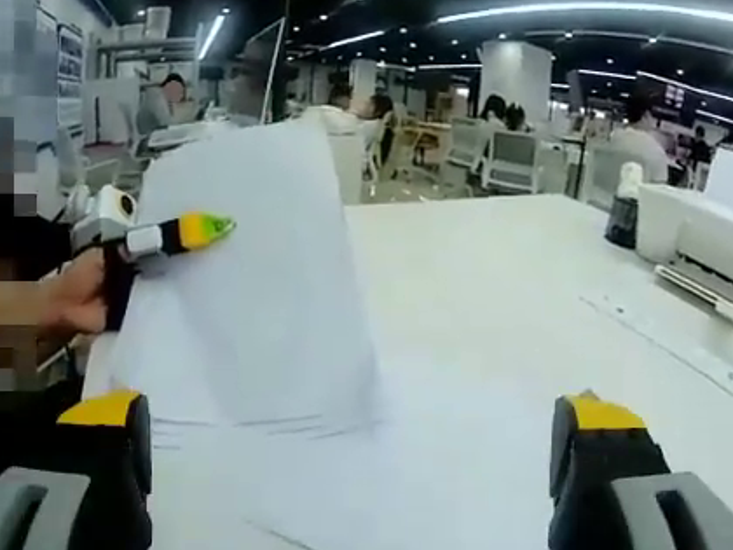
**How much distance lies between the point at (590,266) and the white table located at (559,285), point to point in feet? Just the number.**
0.4

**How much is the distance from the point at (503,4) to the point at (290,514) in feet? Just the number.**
15.9

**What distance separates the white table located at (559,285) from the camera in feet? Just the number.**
1.6

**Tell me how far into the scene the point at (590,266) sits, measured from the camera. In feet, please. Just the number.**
1.8

